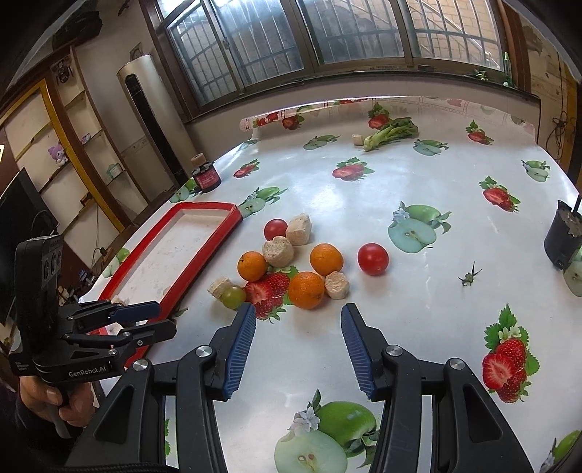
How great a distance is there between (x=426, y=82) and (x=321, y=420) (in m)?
1.37

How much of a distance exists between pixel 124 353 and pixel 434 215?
35.6 centimetres

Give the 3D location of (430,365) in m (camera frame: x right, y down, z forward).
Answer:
(0.053, 0.046, 0.069)

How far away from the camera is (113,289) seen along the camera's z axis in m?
0.33

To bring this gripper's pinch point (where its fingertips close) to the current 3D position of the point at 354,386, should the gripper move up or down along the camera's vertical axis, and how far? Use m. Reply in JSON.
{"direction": "down", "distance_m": 0.075}

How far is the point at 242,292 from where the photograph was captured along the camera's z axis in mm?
238

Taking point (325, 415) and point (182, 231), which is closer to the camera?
point (325, 415)

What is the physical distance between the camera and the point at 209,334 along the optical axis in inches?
8.99

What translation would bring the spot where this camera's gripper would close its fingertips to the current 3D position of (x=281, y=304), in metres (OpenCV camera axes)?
(-0.017, 0.020, 0.104)

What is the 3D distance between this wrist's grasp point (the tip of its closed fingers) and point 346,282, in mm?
90

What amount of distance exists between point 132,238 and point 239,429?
0.48 meters

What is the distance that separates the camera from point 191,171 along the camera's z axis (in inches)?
73.25

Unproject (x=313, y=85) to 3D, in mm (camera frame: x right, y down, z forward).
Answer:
(103, -1020, 1112)

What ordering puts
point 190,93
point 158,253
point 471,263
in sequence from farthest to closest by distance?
point 190,93
point 158,253
point 471,263

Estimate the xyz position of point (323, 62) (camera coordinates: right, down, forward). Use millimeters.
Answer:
(172, -1220, 1070)

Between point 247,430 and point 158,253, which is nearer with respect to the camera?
point 247,430

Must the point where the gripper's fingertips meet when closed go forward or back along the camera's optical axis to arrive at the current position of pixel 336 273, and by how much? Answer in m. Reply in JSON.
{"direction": "forward", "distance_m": 0.087}

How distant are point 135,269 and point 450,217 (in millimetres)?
551

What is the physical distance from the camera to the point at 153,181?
1881mm

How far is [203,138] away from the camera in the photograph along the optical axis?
6.118 feet

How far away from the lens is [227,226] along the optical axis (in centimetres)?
32.7

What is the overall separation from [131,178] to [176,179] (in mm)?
456

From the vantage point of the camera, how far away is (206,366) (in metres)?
0.07

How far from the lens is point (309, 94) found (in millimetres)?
1172

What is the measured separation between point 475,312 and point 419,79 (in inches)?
48.84

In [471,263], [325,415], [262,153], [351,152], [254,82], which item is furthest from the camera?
[254,82]

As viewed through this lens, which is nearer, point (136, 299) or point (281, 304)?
point (281, 304)
